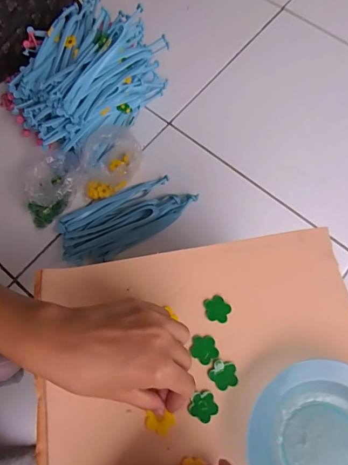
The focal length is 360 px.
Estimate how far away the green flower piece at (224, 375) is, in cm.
30.7
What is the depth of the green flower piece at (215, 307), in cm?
32.7
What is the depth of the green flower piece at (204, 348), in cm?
31.6
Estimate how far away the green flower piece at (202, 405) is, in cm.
29.9
